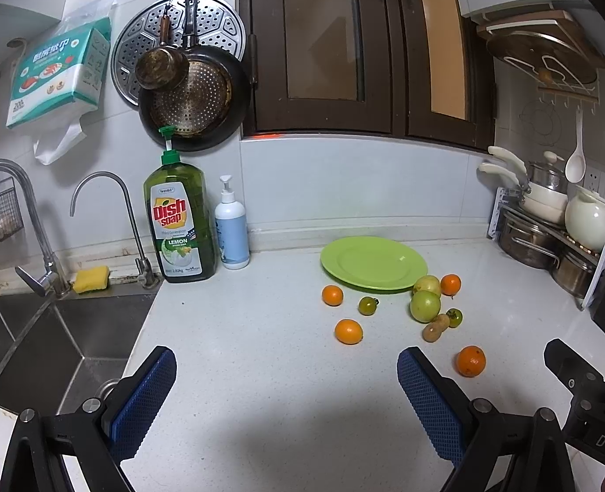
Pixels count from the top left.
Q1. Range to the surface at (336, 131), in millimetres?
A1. I'd say 604 mm.

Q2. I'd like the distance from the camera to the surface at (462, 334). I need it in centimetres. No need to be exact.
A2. Somewhere near 35 cm.

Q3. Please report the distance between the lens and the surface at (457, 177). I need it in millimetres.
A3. About 629 mm from the camera.

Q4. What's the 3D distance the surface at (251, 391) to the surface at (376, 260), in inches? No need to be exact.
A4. About 15 in.

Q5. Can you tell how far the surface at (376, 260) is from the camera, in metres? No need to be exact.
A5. Maybe 0.56 m.

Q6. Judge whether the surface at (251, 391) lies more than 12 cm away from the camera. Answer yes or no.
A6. yes

